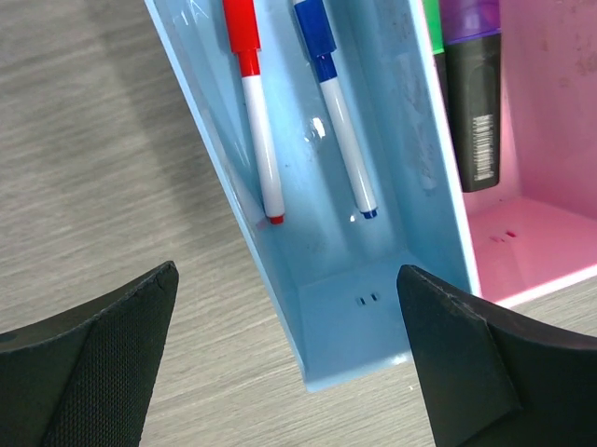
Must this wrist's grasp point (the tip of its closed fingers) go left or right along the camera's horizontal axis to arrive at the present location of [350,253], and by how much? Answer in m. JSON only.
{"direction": "right", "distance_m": 0.032}

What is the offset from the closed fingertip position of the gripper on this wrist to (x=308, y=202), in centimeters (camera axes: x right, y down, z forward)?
(0.8, -3.0, 4.5)

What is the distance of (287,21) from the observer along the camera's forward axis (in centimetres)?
16.7

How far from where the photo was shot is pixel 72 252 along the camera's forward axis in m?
0.188

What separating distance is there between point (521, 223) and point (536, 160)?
35 millimetres

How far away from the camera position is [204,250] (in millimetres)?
197

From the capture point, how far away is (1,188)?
0.573ft

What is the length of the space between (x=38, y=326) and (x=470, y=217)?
0.201 m

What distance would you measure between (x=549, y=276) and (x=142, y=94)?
0.646 ft

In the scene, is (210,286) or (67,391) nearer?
(67,391)

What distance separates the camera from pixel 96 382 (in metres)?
0.087

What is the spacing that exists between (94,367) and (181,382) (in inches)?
5.77

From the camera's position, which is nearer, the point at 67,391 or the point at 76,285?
the point at 67,391

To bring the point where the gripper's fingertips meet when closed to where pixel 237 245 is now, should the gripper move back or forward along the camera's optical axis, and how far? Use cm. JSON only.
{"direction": "forward", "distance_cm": 4.9}

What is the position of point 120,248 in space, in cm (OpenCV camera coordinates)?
(-9.3, 1.2, 19.1)

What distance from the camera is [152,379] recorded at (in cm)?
12.4

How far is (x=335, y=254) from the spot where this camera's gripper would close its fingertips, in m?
0.060

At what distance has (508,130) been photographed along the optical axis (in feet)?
0.653

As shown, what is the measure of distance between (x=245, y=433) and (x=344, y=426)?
6.6 cm

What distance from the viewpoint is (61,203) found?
0.180 metres

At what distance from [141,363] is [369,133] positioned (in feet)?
0.474

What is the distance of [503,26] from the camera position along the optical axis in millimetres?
181

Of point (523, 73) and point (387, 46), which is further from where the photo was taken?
point (523, 73)

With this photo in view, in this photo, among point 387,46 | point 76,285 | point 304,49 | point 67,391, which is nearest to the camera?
point 67,391

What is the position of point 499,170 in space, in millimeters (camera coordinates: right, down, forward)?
(105, -29, 190)

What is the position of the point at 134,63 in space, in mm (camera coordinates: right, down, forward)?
(-76, -75, 167)

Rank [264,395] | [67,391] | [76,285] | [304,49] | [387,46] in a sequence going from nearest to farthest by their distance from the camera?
[67,391]
[387,46]
[304,49]
[76,285]
[264,395]
